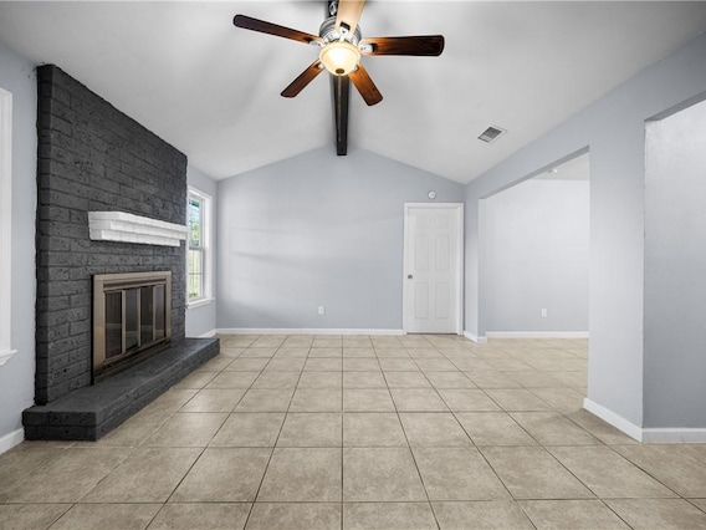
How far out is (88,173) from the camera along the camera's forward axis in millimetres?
2598

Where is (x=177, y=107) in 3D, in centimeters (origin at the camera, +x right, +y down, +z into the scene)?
(-163, -146, 317)

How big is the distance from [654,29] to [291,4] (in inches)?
84.5

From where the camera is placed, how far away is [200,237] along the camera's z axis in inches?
202

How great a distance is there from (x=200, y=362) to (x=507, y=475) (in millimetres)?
3072

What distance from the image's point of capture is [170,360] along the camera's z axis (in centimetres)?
327

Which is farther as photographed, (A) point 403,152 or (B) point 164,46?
(A) point 403,152

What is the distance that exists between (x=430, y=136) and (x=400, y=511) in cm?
383

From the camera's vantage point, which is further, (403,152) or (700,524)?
(403,152)

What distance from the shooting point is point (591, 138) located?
8.98 feet

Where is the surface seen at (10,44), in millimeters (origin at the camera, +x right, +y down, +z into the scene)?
(-2063, -1328, 2041)

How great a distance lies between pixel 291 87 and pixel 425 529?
2.69 meters

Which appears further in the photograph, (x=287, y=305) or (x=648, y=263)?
(x=287, y=305)

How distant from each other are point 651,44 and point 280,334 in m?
5.01

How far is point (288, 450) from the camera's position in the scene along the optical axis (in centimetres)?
210

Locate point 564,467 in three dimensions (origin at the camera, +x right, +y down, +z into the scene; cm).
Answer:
(121, 116, 198)

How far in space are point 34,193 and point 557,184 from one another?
20.1 ft

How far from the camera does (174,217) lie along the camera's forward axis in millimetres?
4020

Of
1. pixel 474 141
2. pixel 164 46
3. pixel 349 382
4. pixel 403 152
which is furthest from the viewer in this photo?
pixel 403 152

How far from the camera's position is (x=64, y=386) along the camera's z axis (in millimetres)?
2372

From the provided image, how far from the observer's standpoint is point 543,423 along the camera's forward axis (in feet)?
8.27

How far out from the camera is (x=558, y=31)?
2.16 metres

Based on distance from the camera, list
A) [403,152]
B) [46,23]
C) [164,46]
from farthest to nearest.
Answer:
1. [403,152]
2. [164,46]
3. [46,23]
